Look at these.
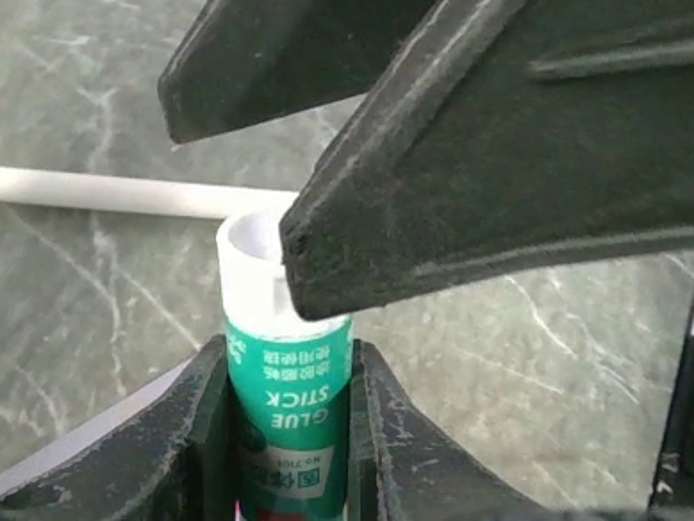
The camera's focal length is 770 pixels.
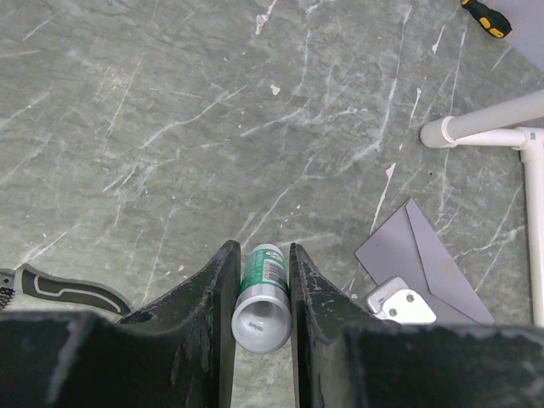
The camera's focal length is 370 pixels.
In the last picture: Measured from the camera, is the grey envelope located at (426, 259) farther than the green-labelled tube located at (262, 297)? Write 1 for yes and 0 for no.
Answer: 1
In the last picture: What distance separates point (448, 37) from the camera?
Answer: around 51.2 cm
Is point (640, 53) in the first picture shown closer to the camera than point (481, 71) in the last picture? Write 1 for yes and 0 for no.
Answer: 1
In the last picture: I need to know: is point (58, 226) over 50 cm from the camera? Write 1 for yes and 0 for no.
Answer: 0
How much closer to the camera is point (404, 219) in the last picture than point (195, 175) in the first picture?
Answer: 14.8 cm
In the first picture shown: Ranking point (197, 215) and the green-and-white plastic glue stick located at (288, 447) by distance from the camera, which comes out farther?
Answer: point (197, 215)
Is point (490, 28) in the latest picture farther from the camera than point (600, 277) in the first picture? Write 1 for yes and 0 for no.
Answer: 0
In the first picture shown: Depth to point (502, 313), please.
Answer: around 60.0 cm
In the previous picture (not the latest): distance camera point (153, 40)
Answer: around 67.8 cm
